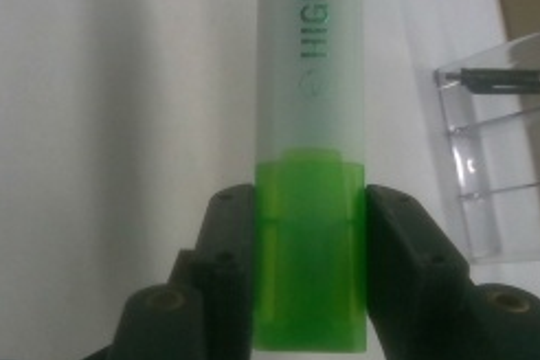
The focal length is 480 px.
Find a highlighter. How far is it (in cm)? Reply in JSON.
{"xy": [310, 73], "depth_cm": 9.2}
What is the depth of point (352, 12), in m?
0.095
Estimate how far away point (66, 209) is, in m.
0.120
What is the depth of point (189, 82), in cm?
15.6
